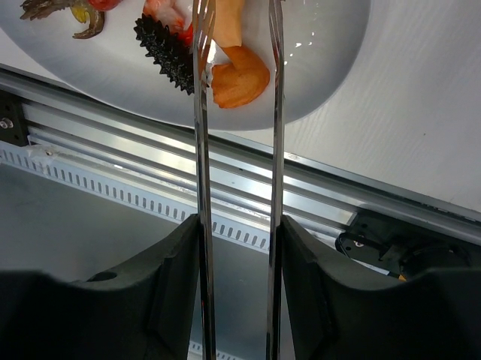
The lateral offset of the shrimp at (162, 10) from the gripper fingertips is 6cm left.
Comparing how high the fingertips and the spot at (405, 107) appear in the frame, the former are lower.
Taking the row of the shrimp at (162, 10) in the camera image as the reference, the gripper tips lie below it.
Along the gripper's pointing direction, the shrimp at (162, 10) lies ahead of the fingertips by 17cm.
